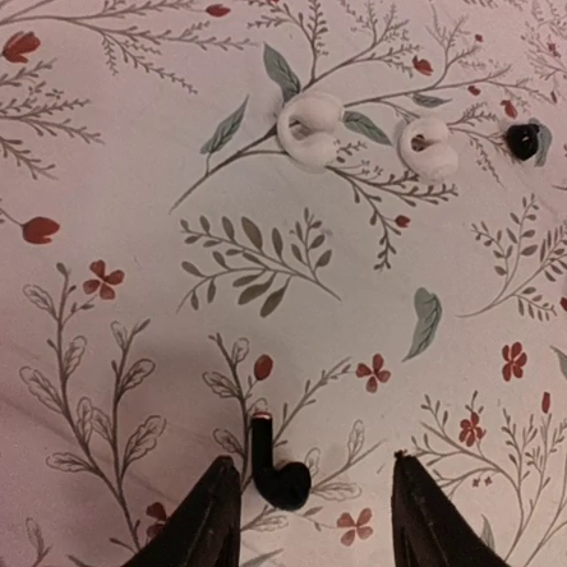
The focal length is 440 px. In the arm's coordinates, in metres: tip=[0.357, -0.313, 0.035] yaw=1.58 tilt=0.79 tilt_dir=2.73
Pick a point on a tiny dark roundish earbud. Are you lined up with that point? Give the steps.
Tiny dark roundish earbud: pixel (284, 487)
Spot straight below the gripper: (274, 450)
Gap right in the picture: about 0.003 m
Gap up in the picture: about -0.012 m
Picture right, in the arm's axes = (cos(yaw), sin(yaw)) = (cos(1.58), sin(1.58)) = (-0.009, 1.000)
Picture up, in the arm's axes = (-sin(yaw), cos(yaw)) = (-1.000, -0.009)
Move = gap right * picture right + gap up * picture up = 0.003 * (-0.009, 1.000) + (-0.012) * (-1.000, -0.009) = (0.012, 0.003) m
Goal = tip + move = (0.357, -0.313) + (0.012, 0.003) = (0.369, -0.310) m
Length of the move = sqrt(0.012^2 + 0.003^2) = 0.012 m
Lined up (within 0.02 m)? 0.012 < 0.02, so yes
